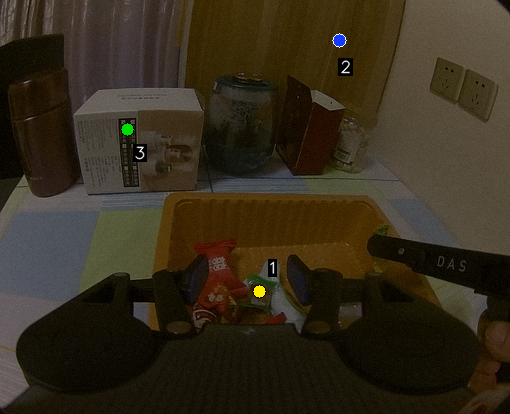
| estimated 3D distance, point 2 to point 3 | 0.467 m |
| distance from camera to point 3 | 0.277 m |
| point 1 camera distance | 0.222 m |
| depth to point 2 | 0.413 m |
